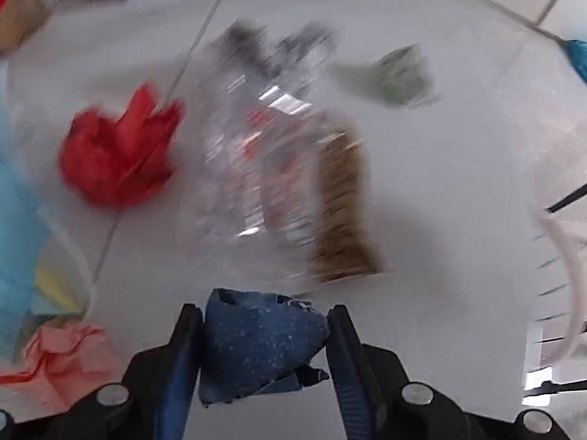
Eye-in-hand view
Sliding the crumpled dark blue paper ball seen at 260,343 toward the grey paper ball seen at 403,75? Push it right or left, as the camera sees it? Answer: Right
Would the grey paper ball seen at 403,75 need a longer hook than the pink paper ball seen at 58,364 to pull it in to the camera? Answer: Yes
Pushing the pink paper ball seen at 58,364 from its left side in the image, would it travel toward the edge or the middle of the photo? Answer: The middle
Which side edge of the image does the pink paper ball seen at 58,364 fail to be nearer to than the crumpled dark blue paper ball seen at 260,343, left or right? Answer: Right
With only the camera's flash as light, would the pink paper ball seen at 58,364 receive less flash light than the crumpled dark blue paper ball seen at 260,343? Answer: Yes
If the grey paper ball seen at 403,75 were shoved to the right across the picture, would it head toward the middle or the edge? Answer: The edge
